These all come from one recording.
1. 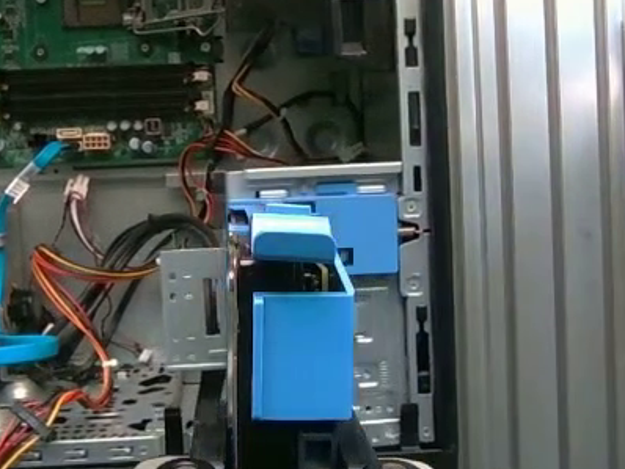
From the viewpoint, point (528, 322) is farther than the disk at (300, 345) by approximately 15.3 inches.
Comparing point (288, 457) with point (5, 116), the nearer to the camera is point (288, 457).
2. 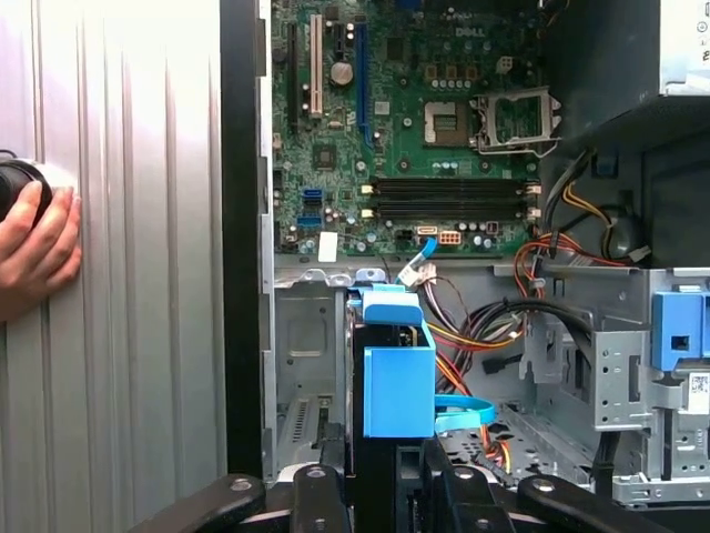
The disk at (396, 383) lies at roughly 4.7 inches from the camera.
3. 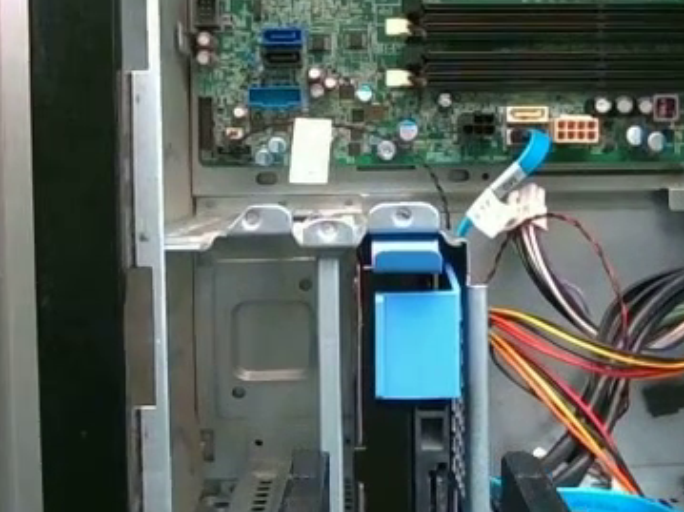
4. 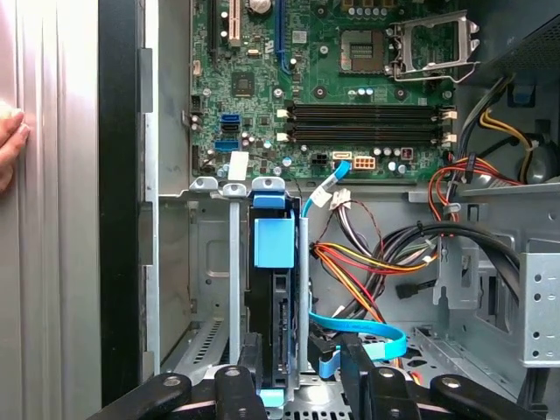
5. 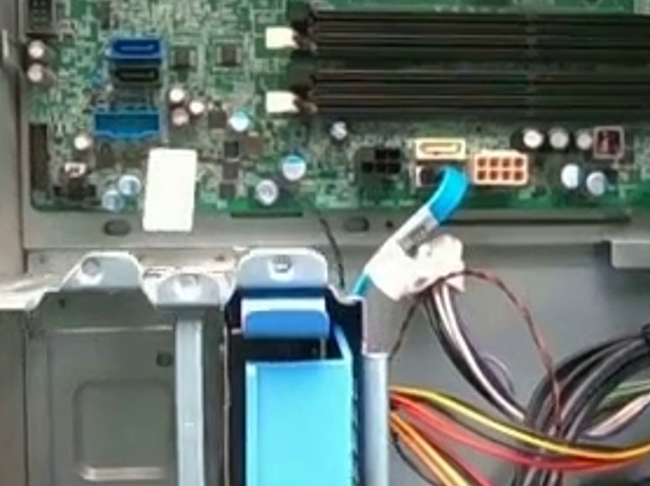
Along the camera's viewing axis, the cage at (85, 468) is 13.0 inches out.
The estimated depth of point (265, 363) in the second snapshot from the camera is 9.7 inches.
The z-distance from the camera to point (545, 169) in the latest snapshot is 13.0 inches.
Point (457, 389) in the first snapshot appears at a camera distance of 12.6 inches.
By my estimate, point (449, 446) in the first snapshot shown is 12.6 inches from the camera.
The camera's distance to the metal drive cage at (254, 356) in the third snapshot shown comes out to 13.5 inches.
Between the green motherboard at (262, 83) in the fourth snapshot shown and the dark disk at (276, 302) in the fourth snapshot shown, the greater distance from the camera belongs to the green motherboard.
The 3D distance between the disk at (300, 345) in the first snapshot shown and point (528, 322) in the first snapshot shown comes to 16.7 inches.
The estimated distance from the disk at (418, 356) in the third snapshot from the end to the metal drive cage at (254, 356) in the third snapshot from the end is 6.7 inches.
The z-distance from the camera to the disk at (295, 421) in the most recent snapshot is 7.1 inches.
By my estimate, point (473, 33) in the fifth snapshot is 12.8 inches from the camera.
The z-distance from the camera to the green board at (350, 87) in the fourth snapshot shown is 12.6 inches.
